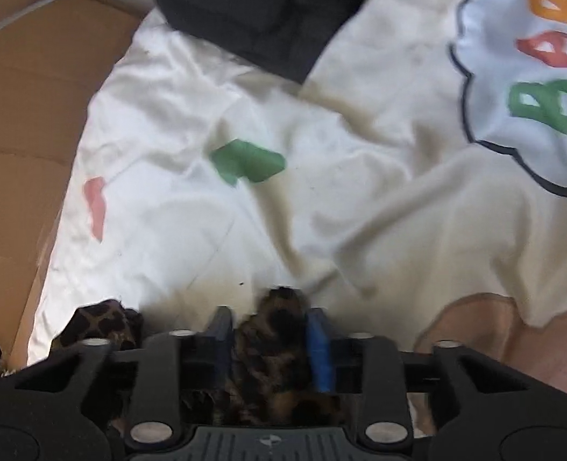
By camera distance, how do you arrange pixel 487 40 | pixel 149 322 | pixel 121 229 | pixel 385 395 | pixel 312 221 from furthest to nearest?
pixel 121 229 > pixel 149 322 > pixel 312 221 > pixel 487 40 > pixel 385 395

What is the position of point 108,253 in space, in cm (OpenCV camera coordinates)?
(-17.4, 2.3, 37.1)

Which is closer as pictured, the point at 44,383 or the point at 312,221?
the point at 44,383

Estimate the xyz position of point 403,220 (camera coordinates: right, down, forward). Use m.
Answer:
(0.059, -0.005, 0.190)

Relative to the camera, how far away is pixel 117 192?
370mm

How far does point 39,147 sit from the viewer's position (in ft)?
1.480

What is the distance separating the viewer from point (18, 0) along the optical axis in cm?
30.3

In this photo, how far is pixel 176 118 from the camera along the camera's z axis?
0.318 meters

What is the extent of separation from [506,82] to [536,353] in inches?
4.91

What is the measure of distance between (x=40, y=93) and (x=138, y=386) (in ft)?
1.546

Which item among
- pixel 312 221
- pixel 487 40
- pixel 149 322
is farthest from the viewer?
pixel 149 322

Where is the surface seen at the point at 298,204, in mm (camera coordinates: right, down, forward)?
(8, -15, 228)

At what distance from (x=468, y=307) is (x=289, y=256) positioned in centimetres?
10.3

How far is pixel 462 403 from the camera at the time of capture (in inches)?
2.44

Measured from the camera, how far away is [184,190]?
0.971 feet

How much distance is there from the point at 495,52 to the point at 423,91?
4.4 cm

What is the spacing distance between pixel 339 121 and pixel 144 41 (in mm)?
282

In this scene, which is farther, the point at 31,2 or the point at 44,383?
the point at 31,2

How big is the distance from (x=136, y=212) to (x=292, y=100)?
18.7 cm

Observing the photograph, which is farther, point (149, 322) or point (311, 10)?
point (149, 322)

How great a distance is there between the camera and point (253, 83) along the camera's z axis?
0.839 ft

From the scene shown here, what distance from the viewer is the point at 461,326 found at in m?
0.161

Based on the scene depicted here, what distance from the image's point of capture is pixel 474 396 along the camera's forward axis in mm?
64
